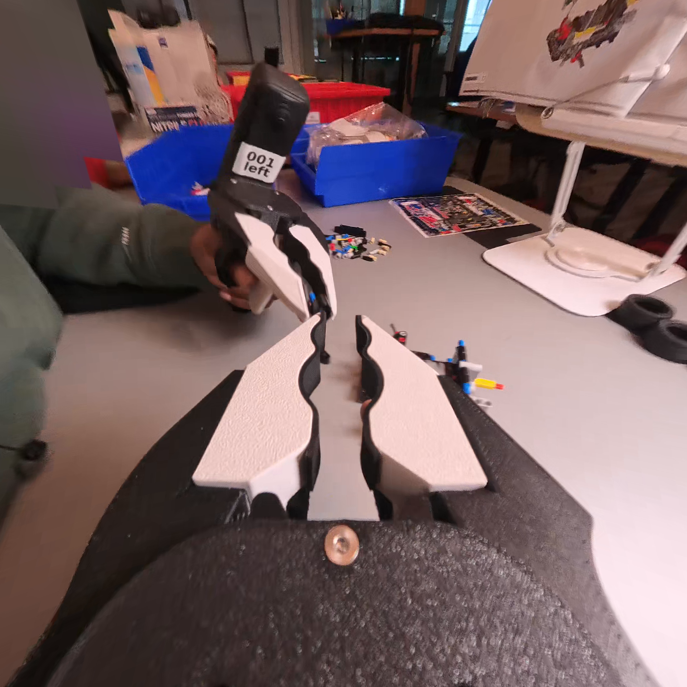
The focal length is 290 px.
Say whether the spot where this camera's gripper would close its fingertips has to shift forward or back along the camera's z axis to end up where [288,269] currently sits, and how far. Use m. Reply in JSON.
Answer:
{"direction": "forward", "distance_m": 0.042}

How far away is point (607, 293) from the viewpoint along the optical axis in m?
0.35

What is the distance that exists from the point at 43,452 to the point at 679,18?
62.9cm

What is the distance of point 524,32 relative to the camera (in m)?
0.34

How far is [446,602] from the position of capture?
43 millimetres

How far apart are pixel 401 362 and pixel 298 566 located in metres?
0.07

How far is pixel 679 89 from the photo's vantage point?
0.838 feet

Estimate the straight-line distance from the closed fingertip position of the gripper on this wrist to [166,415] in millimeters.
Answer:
186

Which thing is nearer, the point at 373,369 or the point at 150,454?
the point at 150,454

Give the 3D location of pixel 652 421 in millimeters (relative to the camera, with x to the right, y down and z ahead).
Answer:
(251, 63, 234)

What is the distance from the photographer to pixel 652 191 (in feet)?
6.09

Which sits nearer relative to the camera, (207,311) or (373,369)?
(373,369)

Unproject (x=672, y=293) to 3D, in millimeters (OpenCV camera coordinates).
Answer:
(408, -62, 358)

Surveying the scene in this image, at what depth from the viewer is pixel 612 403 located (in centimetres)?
24.6

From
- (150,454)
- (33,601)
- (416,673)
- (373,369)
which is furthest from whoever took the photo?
(33,601)

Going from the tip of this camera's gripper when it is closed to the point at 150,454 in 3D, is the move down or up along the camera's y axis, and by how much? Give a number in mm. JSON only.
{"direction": "down", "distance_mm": 41}

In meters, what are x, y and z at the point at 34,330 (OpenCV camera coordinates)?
(-0.284, -0.012, 0.264)

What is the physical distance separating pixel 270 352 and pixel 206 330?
243 mm

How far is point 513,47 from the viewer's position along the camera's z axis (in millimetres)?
357

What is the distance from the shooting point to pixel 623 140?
29.0 cm

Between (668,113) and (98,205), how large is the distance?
568 millimetres

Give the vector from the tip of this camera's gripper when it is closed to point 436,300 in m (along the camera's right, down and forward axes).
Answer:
(0.113, -0.038, 0.198)

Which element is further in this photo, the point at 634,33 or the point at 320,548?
the point at 634,33

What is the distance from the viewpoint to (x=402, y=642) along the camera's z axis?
0.04 metres

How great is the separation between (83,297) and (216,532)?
401mm

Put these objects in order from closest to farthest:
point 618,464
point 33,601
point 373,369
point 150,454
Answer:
point 150,454
point 373,369
point 33,601
point 618,464

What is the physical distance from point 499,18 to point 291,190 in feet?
1.35
